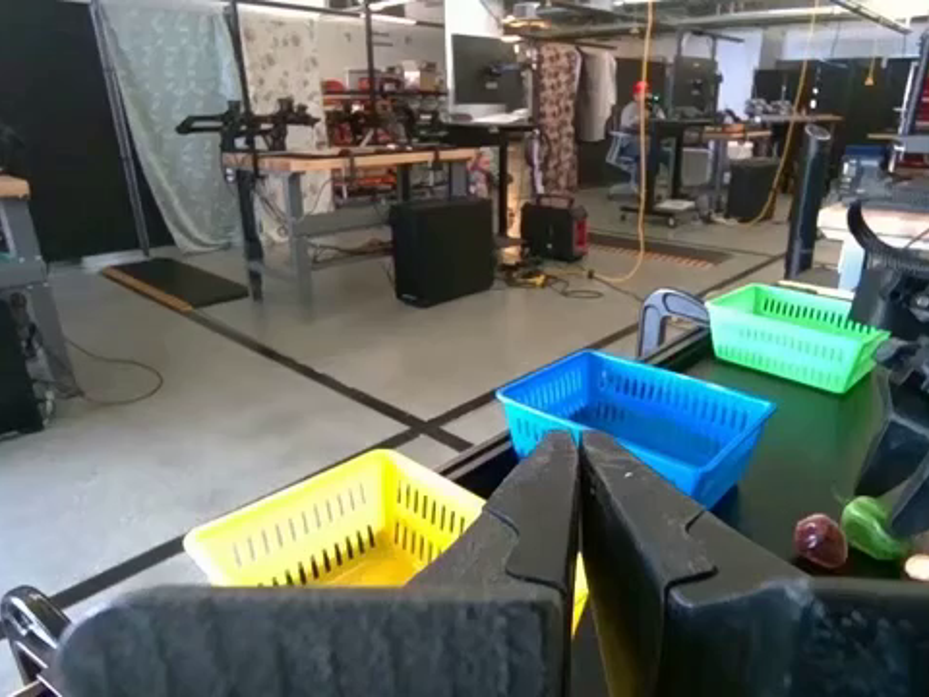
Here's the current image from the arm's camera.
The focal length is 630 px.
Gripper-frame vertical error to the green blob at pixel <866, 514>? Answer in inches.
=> 6 inches down
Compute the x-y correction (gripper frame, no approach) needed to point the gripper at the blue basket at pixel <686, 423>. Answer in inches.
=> 4 inches right, 6 inches down
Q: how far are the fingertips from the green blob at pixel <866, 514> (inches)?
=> 12 inches
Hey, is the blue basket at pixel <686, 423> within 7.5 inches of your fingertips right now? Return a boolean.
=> false
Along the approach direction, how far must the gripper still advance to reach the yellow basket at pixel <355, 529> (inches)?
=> 7 inches
